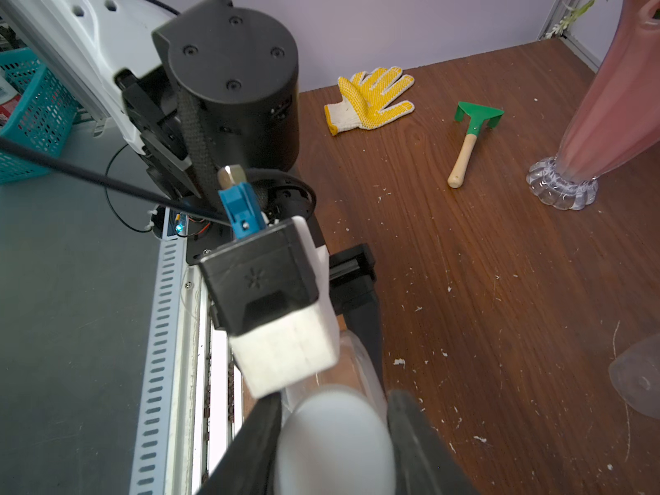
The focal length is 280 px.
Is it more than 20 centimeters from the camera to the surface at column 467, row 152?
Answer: Yes.
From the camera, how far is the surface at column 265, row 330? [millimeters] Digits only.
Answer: 82
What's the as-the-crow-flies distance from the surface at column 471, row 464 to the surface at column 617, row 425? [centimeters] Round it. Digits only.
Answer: 16
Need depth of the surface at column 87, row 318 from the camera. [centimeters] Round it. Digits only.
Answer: 40
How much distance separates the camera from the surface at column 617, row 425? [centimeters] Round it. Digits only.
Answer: 30
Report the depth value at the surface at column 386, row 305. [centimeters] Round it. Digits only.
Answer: 38
